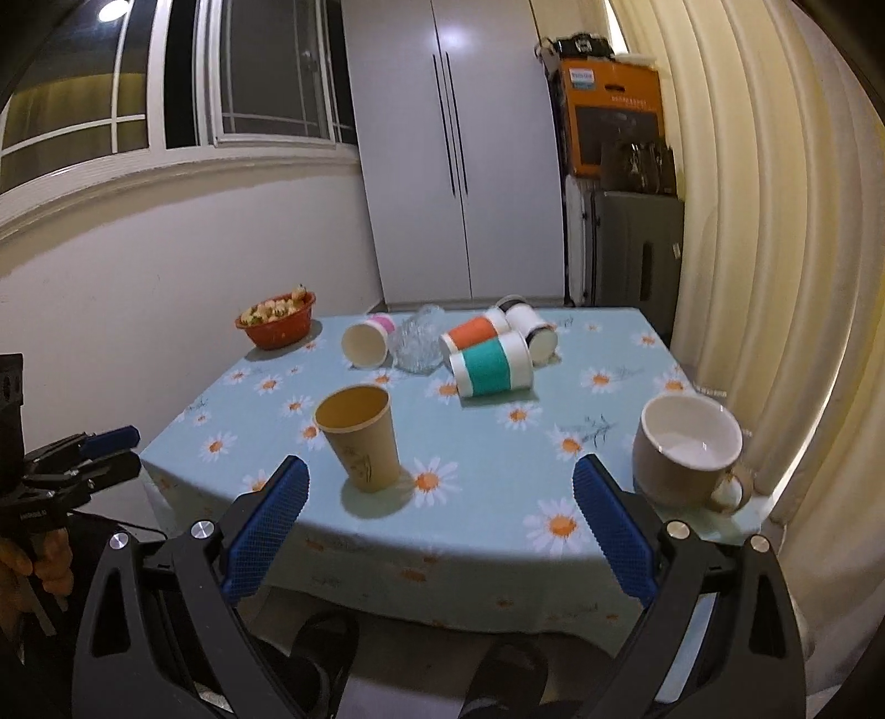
Measure the width of the brown paper cup at (360, 402) from the image. ~0.056 m
Which is further off, the orange-sleeved cup at (490, 323) or the brown paper cup at (360, 402)? The orange-sleeved cup
Whats the length of the brown paper cup at (360, 402) ~0.100 m
